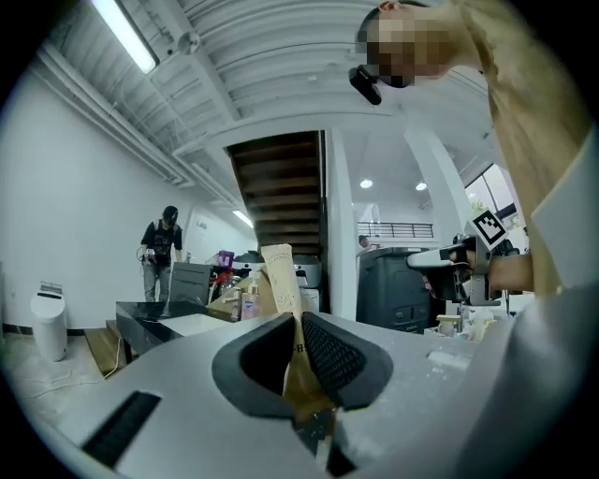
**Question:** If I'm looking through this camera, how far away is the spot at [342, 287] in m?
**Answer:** 0.96

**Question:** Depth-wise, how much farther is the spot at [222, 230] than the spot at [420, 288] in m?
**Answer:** 2.71

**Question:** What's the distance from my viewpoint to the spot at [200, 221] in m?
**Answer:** 2.85

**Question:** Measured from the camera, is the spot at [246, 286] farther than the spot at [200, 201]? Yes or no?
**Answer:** No

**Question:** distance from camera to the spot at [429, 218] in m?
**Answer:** 6.18

